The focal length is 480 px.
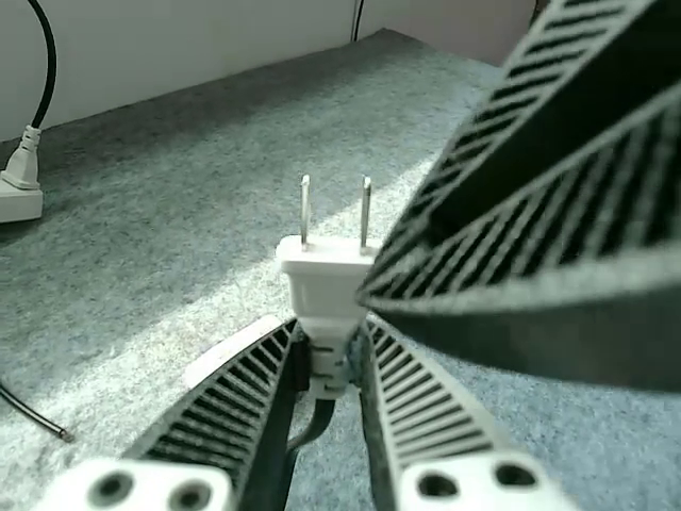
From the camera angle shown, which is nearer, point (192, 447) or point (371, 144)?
point (192, 447)

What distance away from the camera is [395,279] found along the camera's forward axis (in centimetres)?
7.1

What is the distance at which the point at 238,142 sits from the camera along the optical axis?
422 millimetres

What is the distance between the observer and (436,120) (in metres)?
0.477

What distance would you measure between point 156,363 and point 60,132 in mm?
285

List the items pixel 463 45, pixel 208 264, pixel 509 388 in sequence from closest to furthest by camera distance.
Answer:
pixel 509 388 < pixel 208 264 < pixel 463 45

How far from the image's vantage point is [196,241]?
12.38 inches

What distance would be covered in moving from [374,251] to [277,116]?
386mm

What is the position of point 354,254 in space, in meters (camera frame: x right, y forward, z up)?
(0.003, 0.109, 0.000)

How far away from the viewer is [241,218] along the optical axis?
1.100 ft

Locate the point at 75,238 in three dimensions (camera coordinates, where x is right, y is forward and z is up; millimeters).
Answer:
(-170, 309, 11)

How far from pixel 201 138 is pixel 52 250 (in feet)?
0.554

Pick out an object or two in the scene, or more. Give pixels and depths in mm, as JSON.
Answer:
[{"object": "plug", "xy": [325, 281], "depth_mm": 109}]

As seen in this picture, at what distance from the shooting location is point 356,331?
12.0cm

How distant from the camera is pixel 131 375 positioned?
0.231 m

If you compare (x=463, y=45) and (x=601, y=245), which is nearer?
(x=601, y=245)

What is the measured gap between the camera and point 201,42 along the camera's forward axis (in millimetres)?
497

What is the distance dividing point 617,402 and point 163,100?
1.499 feet
